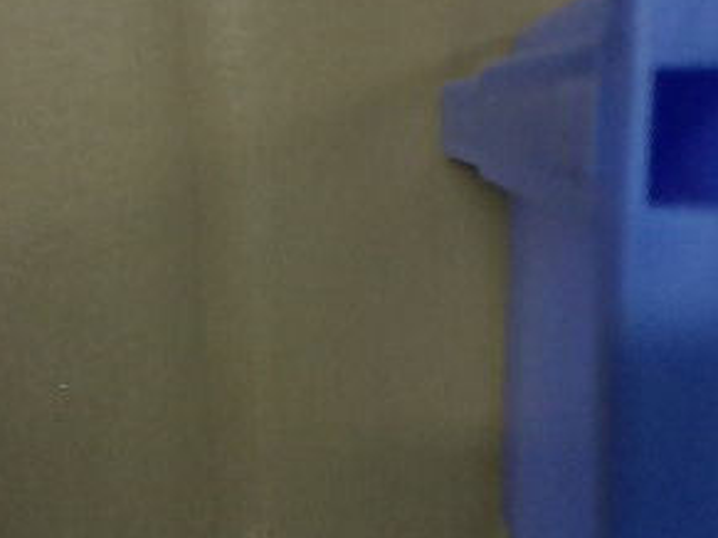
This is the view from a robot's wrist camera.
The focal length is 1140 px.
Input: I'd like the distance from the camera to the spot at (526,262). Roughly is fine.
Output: 206 millimeters
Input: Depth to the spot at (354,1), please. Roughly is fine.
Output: 209 millimeters
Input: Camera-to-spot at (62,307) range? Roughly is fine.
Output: 216 millimeters
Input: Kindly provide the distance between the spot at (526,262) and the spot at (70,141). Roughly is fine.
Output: 86 millimeters
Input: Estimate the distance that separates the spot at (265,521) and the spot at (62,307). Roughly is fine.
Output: 57 millimeters
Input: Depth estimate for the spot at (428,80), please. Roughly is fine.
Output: 212 millimeters
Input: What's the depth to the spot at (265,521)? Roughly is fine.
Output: 223 millimeters
